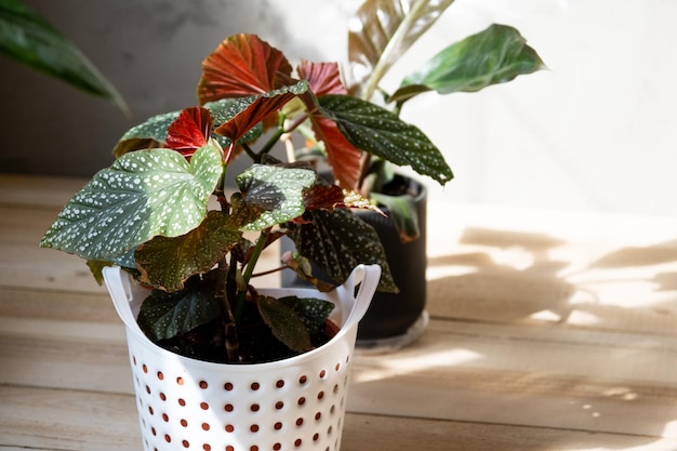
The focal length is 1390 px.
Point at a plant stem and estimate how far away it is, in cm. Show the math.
Location: (249, 274)
Endpoints: (235, 320), (267, 228)
Apparent size = sqrt((267 - 235)^2 + (320 - 228)^2) = 97 px
Actual size ≈ 6.8 cm
Distance from the camera = focal length * actual size / apparent size = 1390 * 6.8 / 97 = 97.4 cm
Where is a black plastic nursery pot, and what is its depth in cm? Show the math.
Location: (406, 272)
Endpoints: (382, 349), (408, 178)
Apparent size = sqrt((408 - 382)^2 + (349 - 178)^2) = 173 px
Actual size ≈ 16.2 cm
Distance from the camera = focal length * actual size / apparent size = 1390 * 16.2 / 173 = 130.2 cm
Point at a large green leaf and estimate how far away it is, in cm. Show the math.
Location: (137, 202)
Endpoints: (42, 246), (222, 166)
Apparent size = sqrt((222 - 42)^2 + (246 - 166)^2) = 197 px
Actual size ≈ 12.5 cm
Distance from the camera = focal length * actual size / apparent size = 1390 * 12.5 / 197 = 88.2 cm
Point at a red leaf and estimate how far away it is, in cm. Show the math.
Location: (241, 69)
Endpoints: (198, 83), (283, 55)
Apparent size = sqrt((283 - 198)^2 + (83 - 55)^2) = 89 px
Actual size ≈ 6.7 cm
Distance from the camera = focal length * actual size / apparent size = 1390 * 6.7 / 89 = 104.6 cm
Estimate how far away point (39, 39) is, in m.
0.62
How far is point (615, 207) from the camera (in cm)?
166.1
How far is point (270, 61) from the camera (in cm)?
103.0
